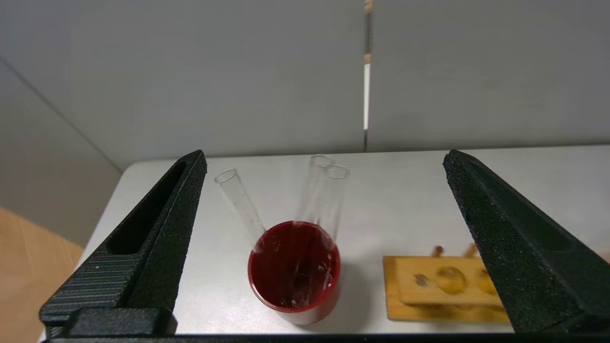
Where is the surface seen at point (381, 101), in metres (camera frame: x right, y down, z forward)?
(0.100, -0.085, 0.385)

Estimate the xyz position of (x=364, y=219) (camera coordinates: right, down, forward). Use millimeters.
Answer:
(78, 63, 386)

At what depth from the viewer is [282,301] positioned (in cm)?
30.6

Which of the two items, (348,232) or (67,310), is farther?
(348,232)

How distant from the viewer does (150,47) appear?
1.102ft

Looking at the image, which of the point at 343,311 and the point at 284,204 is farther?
the point at 284,204

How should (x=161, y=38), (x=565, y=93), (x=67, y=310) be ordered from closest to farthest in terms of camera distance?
1. (x=67, y=310)
2. (x=161, y=38)
3. (x=565, y=93)

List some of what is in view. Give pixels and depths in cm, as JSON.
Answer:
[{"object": "cup", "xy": [294, 267], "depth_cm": 32.4}]

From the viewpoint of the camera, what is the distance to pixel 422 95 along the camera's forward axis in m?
0.37

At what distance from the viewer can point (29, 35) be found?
329mm

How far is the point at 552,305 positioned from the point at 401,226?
12.42 inches

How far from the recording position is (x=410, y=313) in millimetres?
306

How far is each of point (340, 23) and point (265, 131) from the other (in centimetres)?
18.4

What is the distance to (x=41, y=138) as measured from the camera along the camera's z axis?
1.555 ft

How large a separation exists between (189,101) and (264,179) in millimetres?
147

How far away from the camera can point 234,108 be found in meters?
0.41

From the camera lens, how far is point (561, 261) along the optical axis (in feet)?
0.23

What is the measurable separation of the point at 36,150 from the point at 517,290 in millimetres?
651
